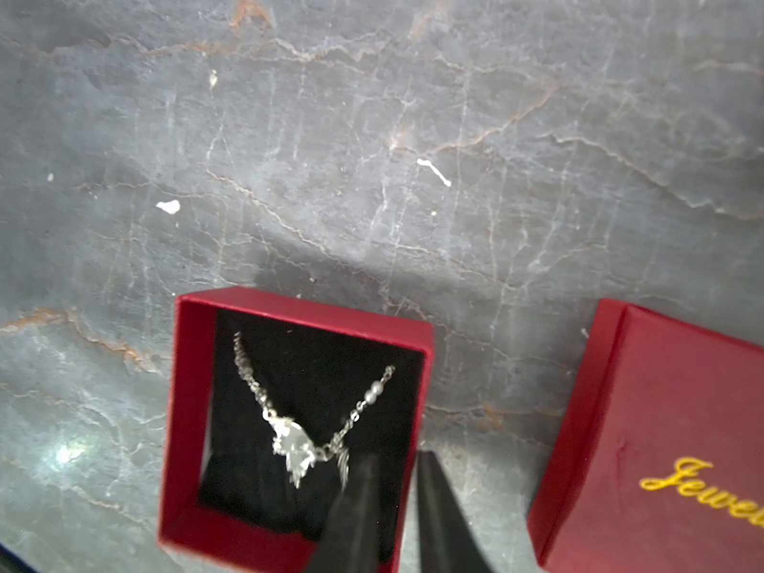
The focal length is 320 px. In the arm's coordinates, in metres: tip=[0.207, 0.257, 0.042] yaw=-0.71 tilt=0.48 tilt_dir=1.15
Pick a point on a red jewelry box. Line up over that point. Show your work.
Red jewelry box: at (706, 470)
Going straight down, the gripper lands at: (406, 437)
Error right in the image ≈ 0.089 m
Error up in the image ≈ 0.002 m
Image right, in the arm's axes = (cos(yaw), sin(yaw)) = (cos(-0.71), sin(-0.71)) = (0.758, -0.652)
Image up, in the arm's axes = (-sin(yaw), cos(yaw)) = (0.652, 0.758)
Move = error right × image right + error up × image up = 0.089 × (0.758, -0.652) + 0.002 × (0.652, 0.758) = (0.069, -0.057) m
New position = tip + move = (0.207, 0.257) + (0.069, -0.057) = (0.276, 0.200) m
Distance to move = √(0.069² + (-0.057)²) = 0.089 m
Lined up to begin with (within 0.02 m)? 0.089 ≥ 0.02, so no
